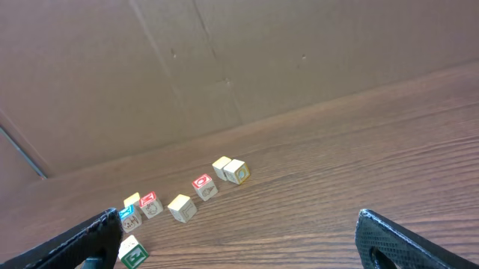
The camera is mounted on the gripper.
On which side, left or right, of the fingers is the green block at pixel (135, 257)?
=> left
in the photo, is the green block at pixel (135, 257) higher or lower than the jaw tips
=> lower
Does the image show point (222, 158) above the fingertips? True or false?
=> true
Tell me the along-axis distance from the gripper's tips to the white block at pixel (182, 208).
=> 231 mm
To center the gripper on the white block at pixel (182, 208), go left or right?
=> left
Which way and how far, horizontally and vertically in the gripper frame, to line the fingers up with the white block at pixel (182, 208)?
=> left: 90 mm, down: 198 mm
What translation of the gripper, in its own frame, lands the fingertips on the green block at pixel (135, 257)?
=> left: 149 mm, down: 238 mm, forward: 171 mm
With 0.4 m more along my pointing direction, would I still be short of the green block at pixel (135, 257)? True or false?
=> false
